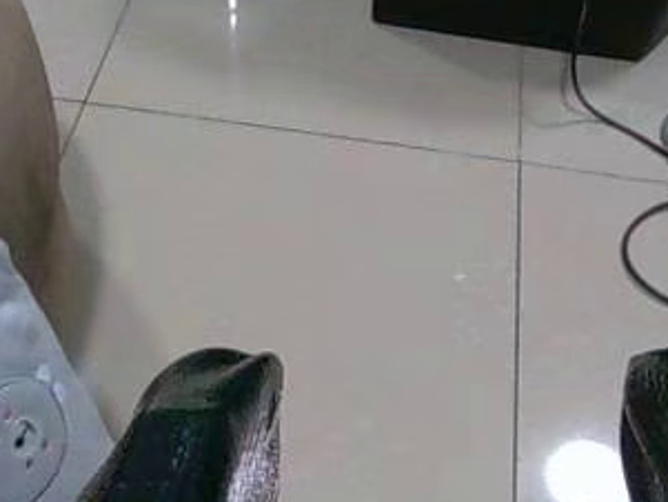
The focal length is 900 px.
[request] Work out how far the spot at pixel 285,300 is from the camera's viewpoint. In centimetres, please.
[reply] approx. 98 centimetres
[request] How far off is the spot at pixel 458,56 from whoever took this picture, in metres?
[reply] approx. 1.22 metres
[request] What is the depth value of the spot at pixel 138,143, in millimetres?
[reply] approx. 1108 millimetres
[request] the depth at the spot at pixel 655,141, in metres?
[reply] approx. 1.14 metres
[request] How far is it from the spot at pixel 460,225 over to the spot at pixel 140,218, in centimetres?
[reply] approx. 36 centimetres
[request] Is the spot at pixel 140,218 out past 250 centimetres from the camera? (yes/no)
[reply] no
